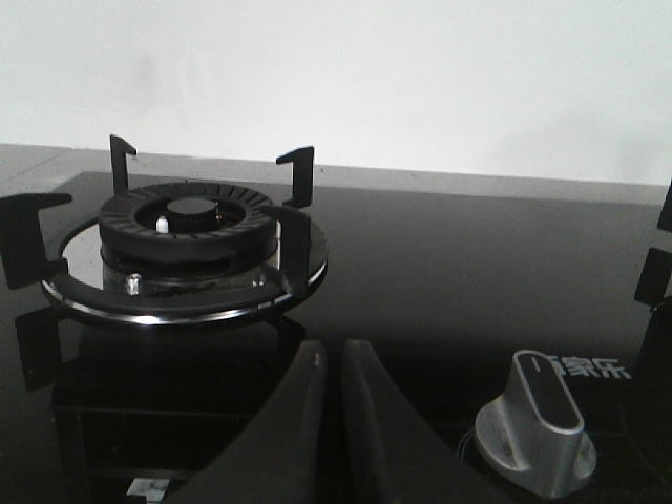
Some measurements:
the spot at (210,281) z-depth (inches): 11.4
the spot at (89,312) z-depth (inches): 10.5
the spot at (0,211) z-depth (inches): 10.0
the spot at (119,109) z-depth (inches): 22.1
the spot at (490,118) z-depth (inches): 22.5
